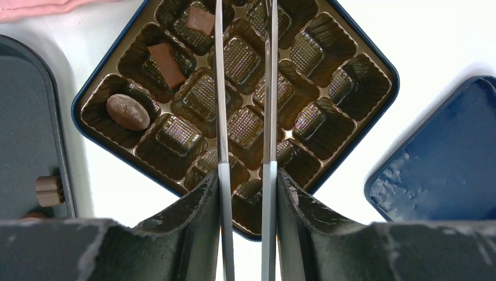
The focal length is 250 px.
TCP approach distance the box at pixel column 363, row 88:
9.8cm
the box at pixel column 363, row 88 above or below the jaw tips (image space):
above
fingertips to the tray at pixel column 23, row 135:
20.7cm
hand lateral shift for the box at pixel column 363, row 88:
right: 10.2cm
